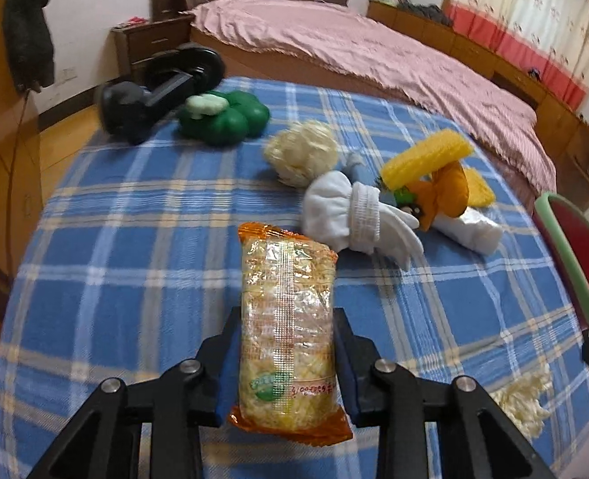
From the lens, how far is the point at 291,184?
0.720ft

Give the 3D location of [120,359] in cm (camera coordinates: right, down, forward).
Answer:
(-10.0, 6.9, 12.3)

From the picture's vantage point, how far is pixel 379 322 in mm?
163

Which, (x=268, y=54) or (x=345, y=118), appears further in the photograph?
(x=268, y=54)

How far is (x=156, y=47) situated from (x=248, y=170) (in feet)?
5.22

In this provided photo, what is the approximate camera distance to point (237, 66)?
1.14 metres

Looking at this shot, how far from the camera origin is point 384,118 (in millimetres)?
347

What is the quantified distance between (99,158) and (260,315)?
9.59 inches

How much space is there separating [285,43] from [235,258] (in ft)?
3.63

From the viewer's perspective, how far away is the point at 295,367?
9.7cm

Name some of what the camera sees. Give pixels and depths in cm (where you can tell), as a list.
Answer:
- cream ball [301,153]: 19.4 cm
- blue plaid table [139,235]: 17.4 cm
- orange-edged clear snack packet [286,320]
- green toy pepper [223,117]: 23.3 cm

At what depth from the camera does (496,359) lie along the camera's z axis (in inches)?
5.98

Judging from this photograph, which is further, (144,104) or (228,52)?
(228,52)

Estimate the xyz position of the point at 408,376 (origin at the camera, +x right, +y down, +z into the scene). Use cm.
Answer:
(3.5, 4.2, 7.1)

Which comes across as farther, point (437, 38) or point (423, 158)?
point (437, 38)

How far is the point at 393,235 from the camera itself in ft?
0.57

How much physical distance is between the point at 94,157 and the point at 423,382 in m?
0.32

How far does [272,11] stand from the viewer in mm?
1265
